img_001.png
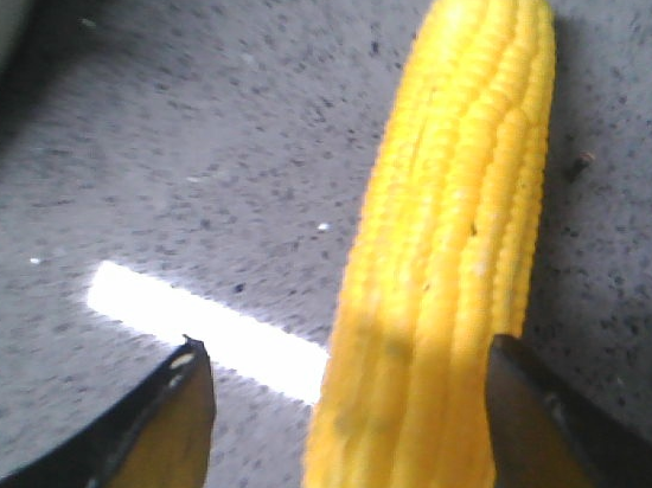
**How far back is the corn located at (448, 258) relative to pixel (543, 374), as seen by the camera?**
Looks like 5.5 cm.

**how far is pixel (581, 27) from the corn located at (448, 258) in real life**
Around 10.4 cm.

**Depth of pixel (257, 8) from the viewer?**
Pixel (257, 8) sits about 22.5 cm away.

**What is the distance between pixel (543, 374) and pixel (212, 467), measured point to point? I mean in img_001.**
Estimated: 14.4 cm.

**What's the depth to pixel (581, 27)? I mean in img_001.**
Maybe 19.4 cm.

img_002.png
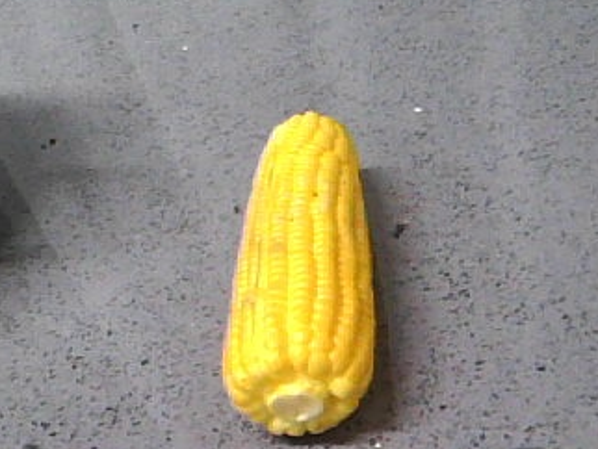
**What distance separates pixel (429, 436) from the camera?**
About 29.6 cm.

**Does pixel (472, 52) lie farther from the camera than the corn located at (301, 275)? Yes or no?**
Yes.

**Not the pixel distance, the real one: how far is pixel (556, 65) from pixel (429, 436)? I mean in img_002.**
Approximately 24.0 cm.

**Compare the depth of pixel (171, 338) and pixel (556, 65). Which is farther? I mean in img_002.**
I think pixel (556, 65).

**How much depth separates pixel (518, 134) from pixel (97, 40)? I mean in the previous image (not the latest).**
About 8.4 cm.

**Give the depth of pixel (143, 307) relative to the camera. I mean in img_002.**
Somewhere near 38.0 cm.

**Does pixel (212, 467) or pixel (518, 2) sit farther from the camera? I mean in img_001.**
I'd go with pixel (212, 467).

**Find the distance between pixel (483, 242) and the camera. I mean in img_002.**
The camera is 36.8 cm from pixel (483, 242).

